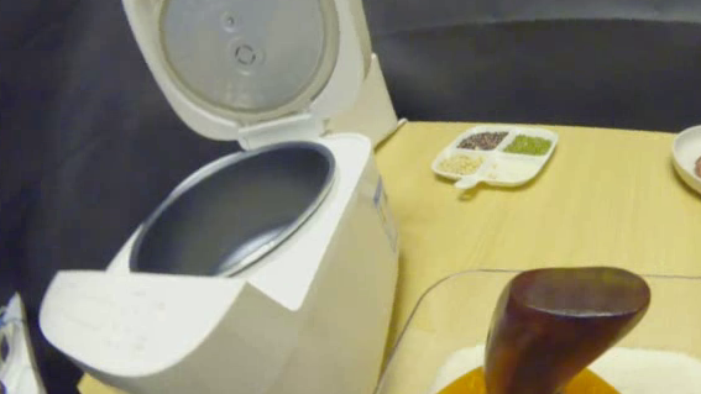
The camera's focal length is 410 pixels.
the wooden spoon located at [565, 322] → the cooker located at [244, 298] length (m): 0.136
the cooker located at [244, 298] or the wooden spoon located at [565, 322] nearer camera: wooden spoon
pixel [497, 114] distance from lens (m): 0.703
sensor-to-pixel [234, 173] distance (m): 0.399
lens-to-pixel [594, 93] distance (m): 0.574
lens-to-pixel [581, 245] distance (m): 0.348
